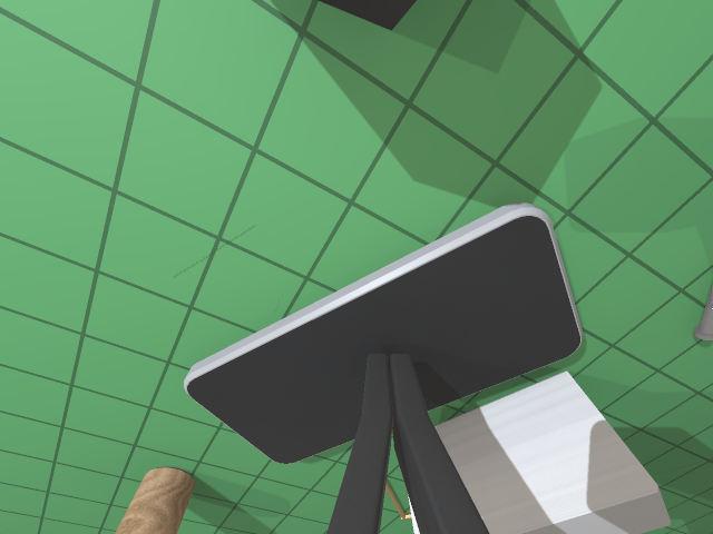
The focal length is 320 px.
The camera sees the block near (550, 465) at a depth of 113 mm.
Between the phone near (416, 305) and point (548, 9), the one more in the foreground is point (548, 9).
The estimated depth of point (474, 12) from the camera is 74 mm.
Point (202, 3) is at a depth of 72 mm.
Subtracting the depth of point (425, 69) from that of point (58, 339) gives 38 mm.
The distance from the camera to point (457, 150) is 89 mm.
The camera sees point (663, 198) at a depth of 99 mm.
